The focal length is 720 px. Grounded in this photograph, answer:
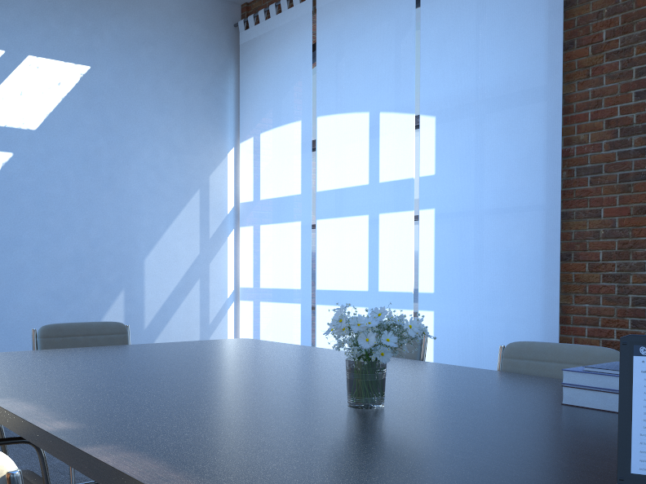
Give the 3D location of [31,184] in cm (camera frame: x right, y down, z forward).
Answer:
(-252, -49, 629)

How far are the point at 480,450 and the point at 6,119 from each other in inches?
226

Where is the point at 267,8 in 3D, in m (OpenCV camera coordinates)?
(-0.53, -2.24, 7.15)

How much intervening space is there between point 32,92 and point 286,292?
2.83 m

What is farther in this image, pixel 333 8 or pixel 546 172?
pixel 333 8

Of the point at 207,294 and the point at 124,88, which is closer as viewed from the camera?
the point at 124,88

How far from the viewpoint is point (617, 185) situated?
4.33 metres

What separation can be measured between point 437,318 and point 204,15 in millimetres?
4088

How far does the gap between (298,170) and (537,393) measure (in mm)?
4612

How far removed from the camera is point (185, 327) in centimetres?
715

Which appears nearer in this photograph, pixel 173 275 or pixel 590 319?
pixel 590 319

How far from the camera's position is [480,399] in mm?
2207

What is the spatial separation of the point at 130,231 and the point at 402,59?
2.99 metres

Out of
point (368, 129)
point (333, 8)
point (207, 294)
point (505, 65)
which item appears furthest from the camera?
point (207, 294)

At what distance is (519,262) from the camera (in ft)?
15.6

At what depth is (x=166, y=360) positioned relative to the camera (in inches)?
126

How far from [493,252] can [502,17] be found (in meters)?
1.56

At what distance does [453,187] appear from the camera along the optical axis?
205 inches

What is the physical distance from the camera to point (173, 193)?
7.13m

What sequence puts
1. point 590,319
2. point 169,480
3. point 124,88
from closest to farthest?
point 169,480 → point 590,319 → point 124,88

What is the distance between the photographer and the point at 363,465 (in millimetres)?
1424

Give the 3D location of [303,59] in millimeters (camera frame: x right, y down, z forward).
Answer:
(-174, -1643, 6686)

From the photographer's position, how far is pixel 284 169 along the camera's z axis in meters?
6.88
